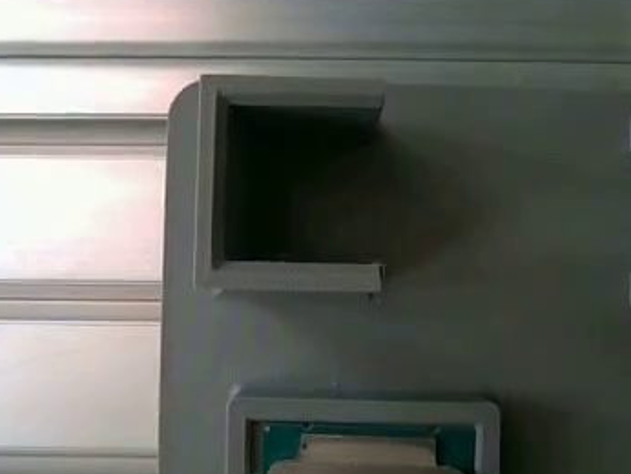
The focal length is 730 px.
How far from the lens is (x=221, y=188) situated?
131 millimetres

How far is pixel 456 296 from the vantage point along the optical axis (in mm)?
165

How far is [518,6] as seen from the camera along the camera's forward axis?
0.175 meters

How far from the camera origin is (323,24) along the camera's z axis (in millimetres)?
176

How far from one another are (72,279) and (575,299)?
11.9 centimetres

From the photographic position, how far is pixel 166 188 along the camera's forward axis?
0.169 metres

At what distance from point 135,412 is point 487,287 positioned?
0.088 m

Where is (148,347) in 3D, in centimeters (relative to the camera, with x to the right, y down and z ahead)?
(-4.0, 2.6, 17.3)

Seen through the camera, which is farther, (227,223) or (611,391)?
(611,391)

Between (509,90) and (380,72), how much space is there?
31 millimetres

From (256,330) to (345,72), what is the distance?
6.5cm

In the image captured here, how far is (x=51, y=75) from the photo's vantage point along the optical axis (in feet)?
0.580

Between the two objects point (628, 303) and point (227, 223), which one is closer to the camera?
point (227, 223)

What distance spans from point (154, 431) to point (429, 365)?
67mm

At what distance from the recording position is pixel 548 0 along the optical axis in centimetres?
17.5

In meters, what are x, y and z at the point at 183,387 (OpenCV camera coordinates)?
(-0.030, 0.034, 0.165)

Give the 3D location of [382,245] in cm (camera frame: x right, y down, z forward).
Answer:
(1.5, 0.2, 16.6)

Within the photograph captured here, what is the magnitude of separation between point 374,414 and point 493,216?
53 mm

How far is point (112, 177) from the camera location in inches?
6.88

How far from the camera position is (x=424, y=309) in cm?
16.5

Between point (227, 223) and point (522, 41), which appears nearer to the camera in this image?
point (227, 223)
